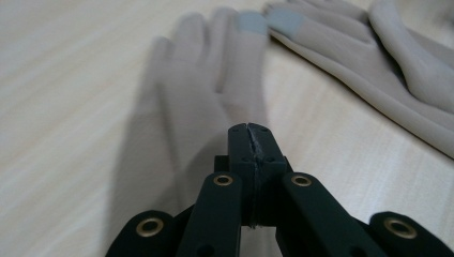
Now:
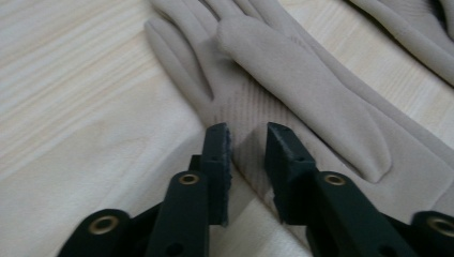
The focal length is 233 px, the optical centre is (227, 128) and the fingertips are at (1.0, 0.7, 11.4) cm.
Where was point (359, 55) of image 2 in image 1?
[329, 118]
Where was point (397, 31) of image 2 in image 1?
[362, 91]
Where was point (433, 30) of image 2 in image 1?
[394, 87]
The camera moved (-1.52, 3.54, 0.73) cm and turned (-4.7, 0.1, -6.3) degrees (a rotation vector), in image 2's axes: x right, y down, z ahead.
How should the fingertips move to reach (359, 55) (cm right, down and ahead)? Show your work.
Match in image 1: (329, 118)
Lens distortion: small
With the camera's turn undone = (329, 118) rotated by (4.7, -0.1, 6.3) degrees = (331, 110)
Parallax in y = 110 - 55 = 55 px
Pixels from centre = 110 - 128 = -18 px
Depth = (focal length * move down - pixels from centre * move ahead) / parallax = (233 * 3.54 - (-18) * 0.73) / 55 = (824.82 - (-13.14)) / 55 = 837.96 / 55 = 15.2 cm
Right of the camera = (x - centre x) * depth / focal length = (359 - 227) * 15.2 / 233 = 8.6 cm
Down from the camera = (y - centre y) * depth / focal length = (55 - 128) * 15.2 / 233 = -4.8 cm
Offset = (right, down, depth) - fingertips = (8.6, -4.8, 15.2) - (1.0, 0.7, 11.4) = (7.6, -5.5, 3.8) cm
Would closing now pinch that exact spot? no
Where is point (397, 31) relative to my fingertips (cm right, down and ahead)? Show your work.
Match in image 1: (362, 91)
Lens distortion: small
With the camera's turn undone = (362, 91) rotated by (4.7, -0.1, 6.3) degrees = (368, 87)
Parallax in y = 87 - 31 = 56 px
Pixels from centre = 87 - 128 = -41 px
Depth = (focal length * move down - pixels from centre * move ahead) / parallax = (233 * 3.54 - (-41) * 0.73) / 56 = (824.82 - (-29.93)) / 56 = 854.75 / 56 = 15.3 cm
Right of the camera: about 11.3 cm
Down from the camera: about -6.5 cm
Offset = (right, down, depth) - fingertips = (11.3, -6.5, 15.3) - (1.0, 0.7, 11.4) = (10.3, -7.2, 3.9) cm
Would closing now pinch that exact spot? no
